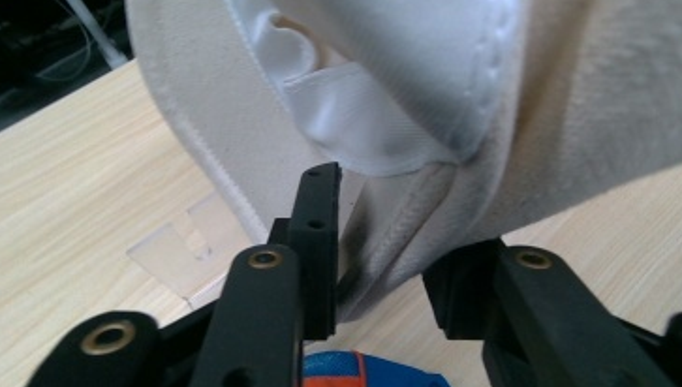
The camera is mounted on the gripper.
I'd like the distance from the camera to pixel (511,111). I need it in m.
0.069m
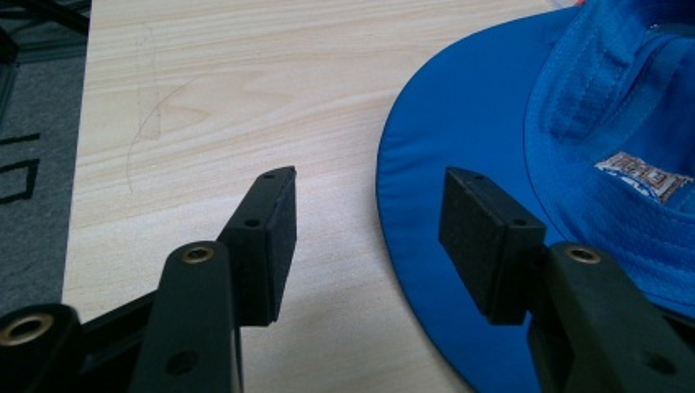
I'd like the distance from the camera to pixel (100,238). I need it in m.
0.142m
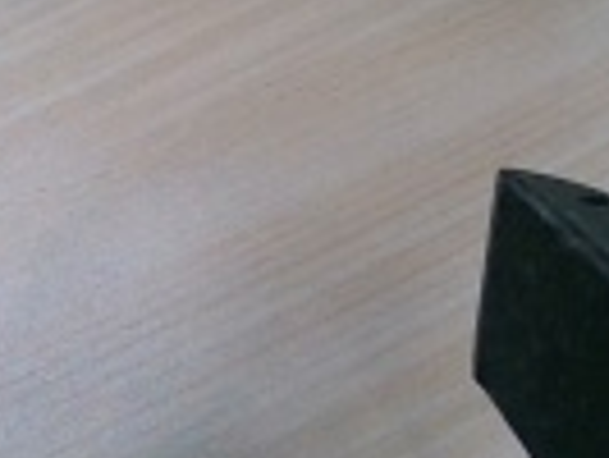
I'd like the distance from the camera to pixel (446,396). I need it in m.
0.143m
